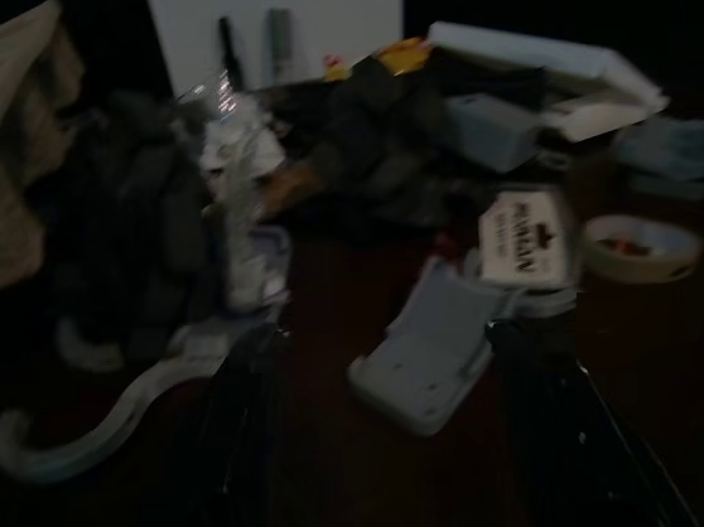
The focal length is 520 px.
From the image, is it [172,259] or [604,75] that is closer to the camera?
[172,259]

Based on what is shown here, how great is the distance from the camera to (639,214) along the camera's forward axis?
13.25 inches

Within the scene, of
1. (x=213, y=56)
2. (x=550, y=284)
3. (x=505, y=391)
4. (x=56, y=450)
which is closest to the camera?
(x=505, y=391)

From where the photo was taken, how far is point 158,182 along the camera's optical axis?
244 millimetres

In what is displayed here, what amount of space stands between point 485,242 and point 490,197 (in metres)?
0.047

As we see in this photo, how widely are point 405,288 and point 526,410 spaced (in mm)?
217

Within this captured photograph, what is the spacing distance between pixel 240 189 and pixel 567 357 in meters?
0.223

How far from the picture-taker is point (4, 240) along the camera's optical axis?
0.194 meters

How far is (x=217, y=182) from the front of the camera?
0.921 ft

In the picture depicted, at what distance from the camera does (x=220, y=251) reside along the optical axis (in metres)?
0.266

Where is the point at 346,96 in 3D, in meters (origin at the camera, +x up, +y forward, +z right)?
(0.103, 0.317, -0.003)

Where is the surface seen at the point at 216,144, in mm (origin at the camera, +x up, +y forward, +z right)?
(93, 398, -106)

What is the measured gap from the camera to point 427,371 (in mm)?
241

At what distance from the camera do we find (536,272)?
0.288 m

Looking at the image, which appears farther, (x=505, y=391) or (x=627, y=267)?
(x=627, y=267)

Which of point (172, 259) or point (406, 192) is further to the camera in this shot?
point (406, 192)

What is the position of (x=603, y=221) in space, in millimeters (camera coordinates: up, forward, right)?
(26, 316, 154)

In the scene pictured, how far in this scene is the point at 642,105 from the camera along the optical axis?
0.430 m

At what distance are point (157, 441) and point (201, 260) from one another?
0.089 m

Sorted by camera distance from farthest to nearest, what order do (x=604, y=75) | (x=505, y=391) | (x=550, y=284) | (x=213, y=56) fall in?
1. (x=213, y=56)
2. (x=604, y=75)
3. (x=550, y=284)
4. (x=505, y=391)

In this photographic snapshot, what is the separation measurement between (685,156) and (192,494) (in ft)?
1.275

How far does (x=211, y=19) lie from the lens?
0.709m

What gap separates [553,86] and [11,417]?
1.468ft
